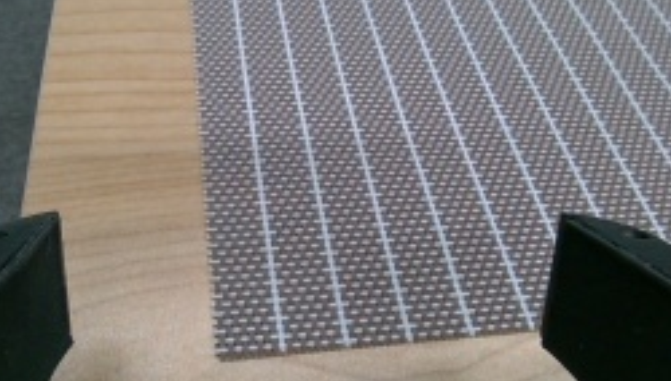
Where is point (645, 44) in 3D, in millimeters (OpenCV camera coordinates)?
(88, -42, 181)

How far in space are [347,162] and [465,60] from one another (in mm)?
51

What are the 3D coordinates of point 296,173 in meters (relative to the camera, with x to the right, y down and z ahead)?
(-0.009, -0.004, 0.136)

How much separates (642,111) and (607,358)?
0.100m

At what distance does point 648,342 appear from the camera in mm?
79

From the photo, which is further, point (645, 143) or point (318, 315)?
point (645, 143)

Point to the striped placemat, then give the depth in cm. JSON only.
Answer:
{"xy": [492, 89], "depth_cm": 16.2}

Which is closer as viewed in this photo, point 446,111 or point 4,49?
point 446,111

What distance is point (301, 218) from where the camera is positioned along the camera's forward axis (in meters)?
0.130

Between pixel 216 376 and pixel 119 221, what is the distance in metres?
0.041

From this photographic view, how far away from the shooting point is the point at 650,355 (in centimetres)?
7.8

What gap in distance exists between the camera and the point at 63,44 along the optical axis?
15.0 cm

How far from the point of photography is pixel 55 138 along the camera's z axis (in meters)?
0.132

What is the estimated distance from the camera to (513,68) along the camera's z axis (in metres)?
0.168

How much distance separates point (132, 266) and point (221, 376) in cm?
3.0

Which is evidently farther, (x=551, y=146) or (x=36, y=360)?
(x=551, y=146)

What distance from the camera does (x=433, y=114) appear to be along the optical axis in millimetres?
153

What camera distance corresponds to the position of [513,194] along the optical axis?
0.142 meters
